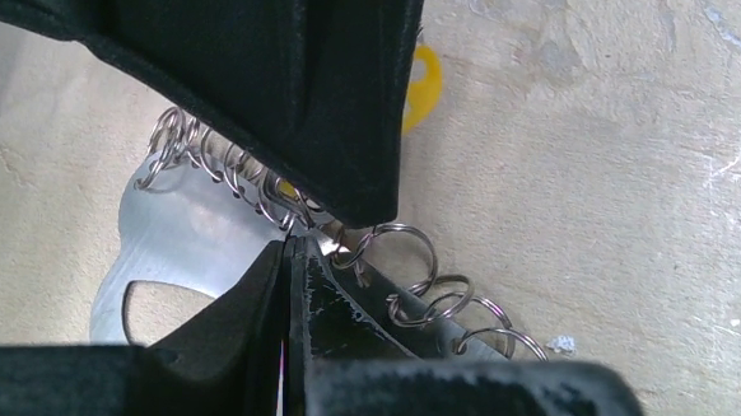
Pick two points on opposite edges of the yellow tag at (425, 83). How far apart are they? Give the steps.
Physical size ≈ 2.5 cm
Opposite edges: (417, 124), (432, 50)
Size in the image = √((432 − 417)² + (124 − 50)²) = 76 px
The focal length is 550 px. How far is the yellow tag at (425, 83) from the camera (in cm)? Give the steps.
Depth = focal length × physical size / size in the image = 550 × 2.5 / 76 = 18.1 cm
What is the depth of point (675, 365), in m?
0.129
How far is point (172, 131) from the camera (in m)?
0.199
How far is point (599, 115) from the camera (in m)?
0.154
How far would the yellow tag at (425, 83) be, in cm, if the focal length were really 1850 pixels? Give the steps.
Depth = focal length × physical size / size in the image = 1850 × 2.5 / 76 = 60.9 cm
